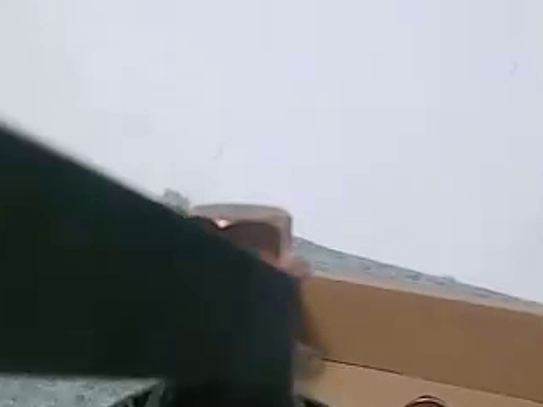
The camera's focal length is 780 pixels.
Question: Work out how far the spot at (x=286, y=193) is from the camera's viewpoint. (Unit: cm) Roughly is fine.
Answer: 52 cm

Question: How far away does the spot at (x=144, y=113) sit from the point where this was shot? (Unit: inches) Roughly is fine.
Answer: 22 in

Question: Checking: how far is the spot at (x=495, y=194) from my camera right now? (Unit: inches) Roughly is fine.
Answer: 18 in

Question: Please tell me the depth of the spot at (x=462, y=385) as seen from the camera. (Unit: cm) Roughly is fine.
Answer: 35 cm

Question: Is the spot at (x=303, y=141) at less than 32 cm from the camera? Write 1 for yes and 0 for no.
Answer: 0

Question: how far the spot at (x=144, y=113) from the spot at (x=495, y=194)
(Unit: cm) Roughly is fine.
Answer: 25 cm

